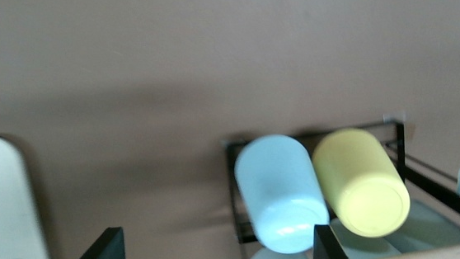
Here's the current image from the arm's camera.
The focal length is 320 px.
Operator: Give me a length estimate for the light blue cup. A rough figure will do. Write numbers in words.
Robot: Eleven centimetres
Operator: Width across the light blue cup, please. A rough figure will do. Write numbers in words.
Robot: Six centimetres
